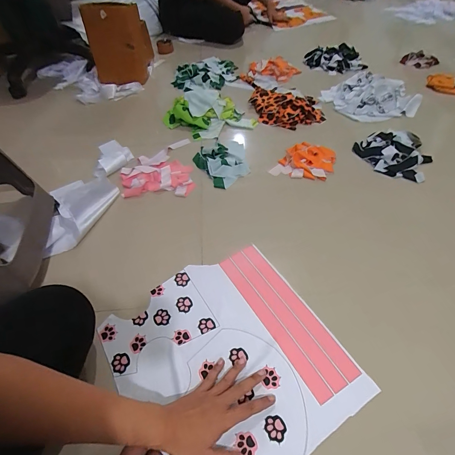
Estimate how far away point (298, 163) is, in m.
0.896
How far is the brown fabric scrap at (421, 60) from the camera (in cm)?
130.2
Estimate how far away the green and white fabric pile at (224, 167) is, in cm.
92.8
